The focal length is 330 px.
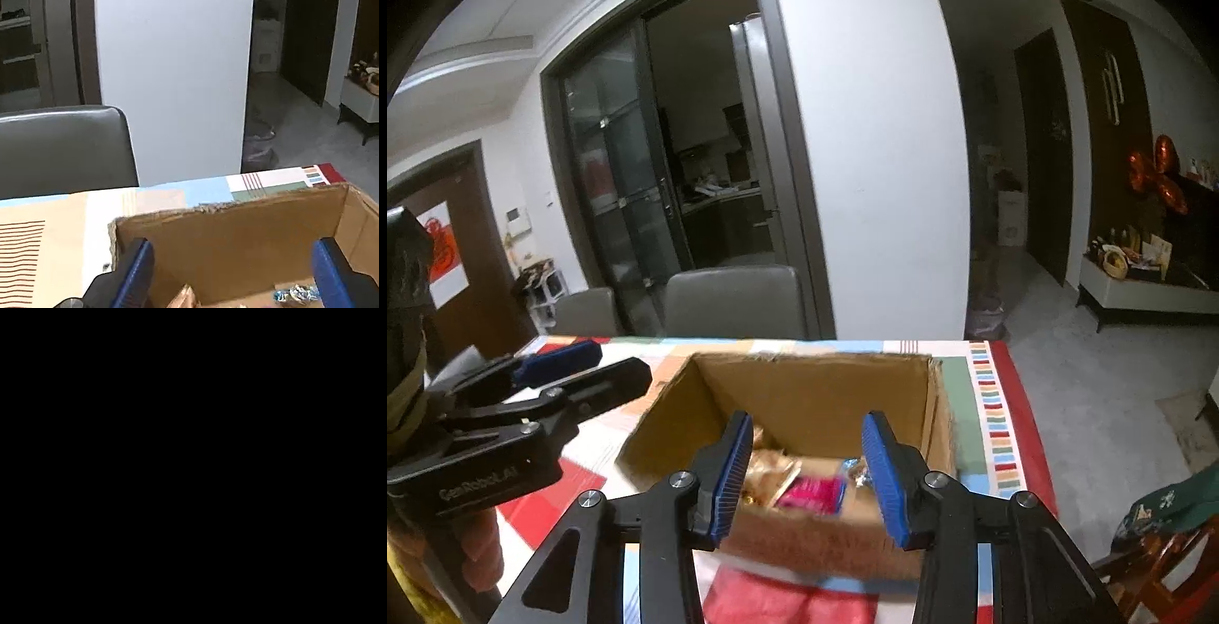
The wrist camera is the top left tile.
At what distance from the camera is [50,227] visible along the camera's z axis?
18.28 inches

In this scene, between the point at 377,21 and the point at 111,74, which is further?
the point at 377,21

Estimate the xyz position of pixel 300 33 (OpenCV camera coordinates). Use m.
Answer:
(1.048, -1.190, 2.908)

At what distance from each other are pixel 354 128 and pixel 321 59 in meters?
0.703

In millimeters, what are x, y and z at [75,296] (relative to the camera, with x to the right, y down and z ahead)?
(-146, 173, 363)

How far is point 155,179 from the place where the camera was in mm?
1511

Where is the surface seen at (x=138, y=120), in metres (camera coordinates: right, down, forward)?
(-0.214, -0.136, 1.344)

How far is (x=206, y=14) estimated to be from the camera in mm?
1159

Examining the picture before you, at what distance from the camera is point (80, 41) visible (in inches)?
44.41

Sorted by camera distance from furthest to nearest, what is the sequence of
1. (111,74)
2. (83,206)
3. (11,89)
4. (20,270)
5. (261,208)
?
1. (11,89)
2. (111,74)
3. (83,206)
4. (20,270)
5. (261,208)

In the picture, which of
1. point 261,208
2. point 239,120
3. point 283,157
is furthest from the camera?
point 283,157

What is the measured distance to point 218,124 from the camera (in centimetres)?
142.1

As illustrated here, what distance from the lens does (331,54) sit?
2444mm

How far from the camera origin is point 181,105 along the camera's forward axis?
1343 millimetres

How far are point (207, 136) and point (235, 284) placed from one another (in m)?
1.129

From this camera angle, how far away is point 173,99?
1322 millimetres

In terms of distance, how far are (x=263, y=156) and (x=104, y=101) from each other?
89.7 centimetres

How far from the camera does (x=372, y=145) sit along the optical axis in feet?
6.920

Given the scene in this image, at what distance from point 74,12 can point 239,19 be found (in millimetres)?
634

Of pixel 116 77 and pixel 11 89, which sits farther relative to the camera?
pixel 11 89

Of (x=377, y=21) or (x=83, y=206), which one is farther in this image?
(x=377, y=21)

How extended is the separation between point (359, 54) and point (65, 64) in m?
2.034

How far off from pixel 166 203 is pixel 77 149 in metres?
0.203
